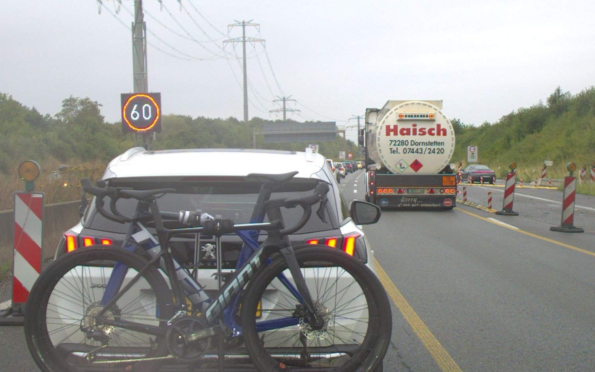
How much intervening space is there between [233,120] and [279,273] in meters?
0.72

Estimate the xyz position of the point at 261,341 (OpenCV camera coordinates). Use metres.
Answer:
(-0.16, 0.70, 6.12)

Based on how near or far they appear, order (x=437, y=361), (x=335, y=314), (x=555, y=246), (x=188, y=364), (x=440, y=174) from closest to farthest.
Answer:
(x=188, y=364)
(x=335, y=314)
(x=437, y=361)
(x=555, y=246)
(x=440, y=174)

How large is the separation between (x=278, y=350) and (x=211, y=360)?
0.70 metres

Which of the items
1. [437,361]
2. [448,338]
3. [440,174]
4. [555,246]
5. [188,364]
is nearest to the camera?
[188,364]

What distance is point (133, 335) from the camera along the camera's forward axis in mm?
6116

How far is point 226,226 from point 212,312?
826mm

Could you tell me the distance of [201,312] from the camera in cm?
649

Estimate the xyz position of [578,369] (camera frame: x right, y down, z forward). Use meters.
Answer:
(2.07, 1.34, 10.00)

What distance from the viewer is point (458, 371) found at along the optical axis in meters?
9.90

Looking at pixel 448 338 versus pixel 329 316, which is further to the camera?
pixel 448 338

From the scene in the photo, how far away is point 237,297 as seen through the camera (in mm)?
5915

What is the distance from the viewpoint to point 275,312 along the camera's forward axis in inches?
254

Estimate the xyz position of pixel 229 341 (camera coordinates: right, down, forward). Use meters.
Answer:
(-0.30, 0.68, 5.98)

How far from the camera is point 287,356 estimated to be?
6.59 meters

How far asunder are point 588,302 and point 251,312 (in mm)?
9106

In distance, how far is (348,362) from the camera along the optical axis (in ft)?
19.8

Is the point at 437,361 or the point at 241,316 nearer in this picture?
the point at 241,316

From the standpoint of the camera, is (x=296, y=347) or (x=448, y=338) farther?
(x=448, y=338)

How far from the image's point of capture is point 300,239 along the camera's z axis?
610 centimetres

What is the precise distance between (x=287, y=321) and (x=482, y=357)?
427 centimetres

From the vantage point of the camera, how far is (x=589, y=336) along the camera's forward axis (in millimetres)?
11721

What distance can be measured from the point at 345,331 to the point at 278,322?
1.31ft
